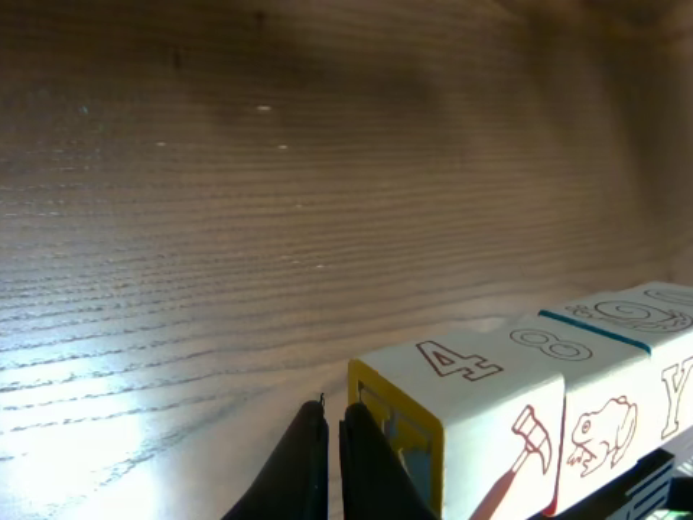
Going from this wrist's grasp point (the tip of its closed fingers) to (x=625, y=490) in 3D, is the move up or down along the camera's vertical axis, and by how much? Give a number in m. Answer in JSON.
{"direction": "down", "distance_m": 0.182}

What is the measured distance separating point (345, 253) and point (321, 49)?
9.4 centimetres

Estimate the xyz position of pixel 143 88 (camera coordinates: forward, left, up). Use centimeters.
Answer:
(16.7, 7.3, 6.2)

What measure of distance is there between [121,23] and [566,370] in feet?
0.565

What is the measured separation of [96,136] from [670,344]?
0.597ft

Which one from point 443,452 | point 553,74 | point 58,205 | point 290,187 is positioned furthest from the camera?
point 553,74

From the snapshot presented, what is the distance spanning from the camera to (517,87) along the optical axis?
10.88 inches

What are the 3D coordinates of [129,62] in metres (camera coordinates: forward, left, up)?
(0.162, 0.077, 0.069)

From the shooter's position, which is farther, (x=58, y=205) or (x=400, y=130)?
(x=400, y=130)

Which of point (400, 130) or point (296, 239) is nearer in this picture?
point (296, 239)

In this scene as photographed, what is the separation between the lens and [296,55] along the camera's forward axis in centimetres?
19.7

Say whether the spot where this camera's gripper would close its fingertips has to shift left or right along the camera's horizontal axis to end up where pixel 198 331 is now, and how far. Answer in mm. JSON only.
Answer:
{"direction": "left", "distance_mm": 60}

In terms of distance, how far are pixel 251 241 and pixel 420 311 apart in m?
0.115

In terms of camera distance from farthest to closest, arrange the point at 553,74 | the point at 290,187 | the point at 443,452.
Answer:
the point at 553,74 → the point at 290,187 → the point at 443,452

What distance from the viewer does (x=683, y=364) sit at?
112mm

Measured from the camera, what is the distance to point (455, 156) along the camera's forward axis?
26.1 cm

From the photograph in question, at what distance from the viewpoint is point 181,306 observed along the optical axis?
192 millimetres

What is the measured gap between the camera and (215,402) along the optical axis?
0.211m

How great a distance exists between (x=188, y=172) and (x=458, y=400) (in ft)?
0.465

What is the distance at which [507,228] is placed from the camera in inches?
11.83

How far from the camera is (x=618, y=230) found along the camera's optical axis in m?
0.380

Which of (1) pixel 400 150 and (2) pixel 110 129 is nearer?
(2) pixel 110 129

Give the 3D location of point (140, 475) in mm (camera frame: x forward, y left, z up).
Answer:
(199, 89, -93)

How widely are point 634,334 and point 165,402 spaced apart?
174 millimetres

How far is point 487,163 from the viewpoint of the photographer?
0.908 ft

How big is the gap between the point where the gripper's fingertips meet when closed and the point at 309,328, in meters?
0.137

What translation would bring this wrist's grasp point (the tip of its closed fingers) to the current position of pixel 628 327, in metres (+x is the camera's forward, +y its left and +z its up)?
(0.019, -0.071, 0.018)
